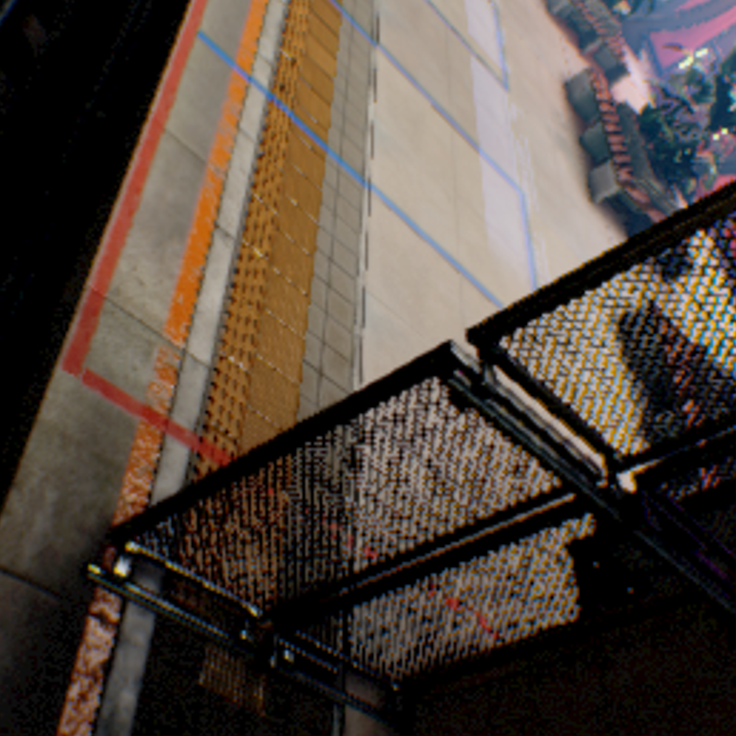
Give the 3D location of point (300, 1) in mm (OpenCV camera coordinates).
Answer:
(-821, -4328, 10396)

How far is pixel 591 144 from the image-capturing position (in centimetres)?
1723

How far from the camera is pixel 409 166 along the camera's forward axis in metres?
10.6

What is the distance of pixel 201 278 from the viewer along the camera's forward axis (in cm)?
676

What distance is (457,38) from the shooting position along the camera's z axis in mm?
14454

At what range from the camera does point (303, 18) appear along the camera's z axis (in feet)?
33.6

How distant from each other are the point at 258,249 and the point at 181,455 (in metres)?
2.28

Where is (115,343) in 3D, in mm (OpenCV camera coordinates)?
(-1642, -179, 5793)

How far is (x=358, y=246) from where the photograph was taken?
29.0ft

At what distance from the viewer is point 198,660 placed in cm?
523

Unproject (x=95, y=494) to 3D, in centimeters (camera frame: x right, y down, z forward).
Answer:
(-157, 70, 517)

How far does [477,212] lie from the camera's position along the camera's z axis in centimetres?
1164

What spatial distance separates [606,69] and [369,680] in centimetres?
1955

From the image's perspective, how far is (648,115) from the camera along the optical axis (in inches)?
688
